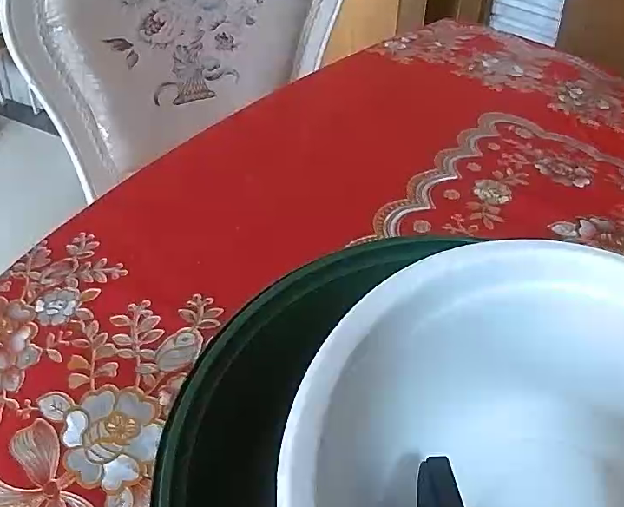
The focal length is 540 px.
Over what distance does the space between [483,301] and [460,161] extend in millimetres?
278

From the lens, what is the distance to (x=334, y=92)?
1.539 ft

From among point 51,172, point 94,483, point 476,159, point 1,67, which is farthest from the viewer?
point 1,67

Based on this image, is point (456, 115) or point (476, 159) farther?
point (456, 115)

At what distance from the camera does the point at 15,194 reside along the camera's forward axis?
1.734m

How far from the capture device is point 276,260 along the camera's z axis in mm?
294

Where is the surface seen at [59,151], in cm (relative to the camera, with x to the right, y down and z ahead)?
(-100.0, -43.5, 194.4)

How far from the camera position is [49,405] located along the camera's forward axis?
0.221 metres

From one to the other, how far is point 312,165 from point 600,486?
0.949 ft

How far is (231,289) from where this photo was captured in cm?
27.7

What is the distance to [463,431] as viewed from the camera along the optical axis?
12.8cm

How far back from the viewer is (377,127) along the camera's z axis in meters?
0.417

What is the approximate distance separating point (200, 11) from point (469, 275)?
2.249 feet

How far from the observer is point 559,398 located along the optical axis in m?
0.131

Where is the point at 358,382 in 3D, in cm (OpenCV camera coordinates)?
(0.9, 2.6, 10.6)

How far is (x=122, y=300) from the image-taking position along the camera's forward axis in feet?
0.889

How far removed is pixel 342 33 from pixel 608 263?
3.787 ft

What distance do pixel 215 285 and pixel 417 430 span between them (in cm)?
17.7

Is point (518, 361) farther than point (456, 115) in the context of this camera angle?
No

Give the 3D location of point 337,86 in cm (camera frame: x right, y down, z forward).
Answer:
(2.1, -15.5, 47.9)

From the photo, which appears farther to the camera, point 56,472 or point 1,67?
point 1,67

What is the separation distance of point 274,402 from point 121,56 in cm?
65.4

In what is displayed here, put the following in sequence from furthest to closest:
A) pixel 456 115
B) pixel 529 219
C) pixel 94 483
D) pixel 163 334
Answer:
pixel 456 115, pixel 529 219, pixel 163 334, pixel 94 483
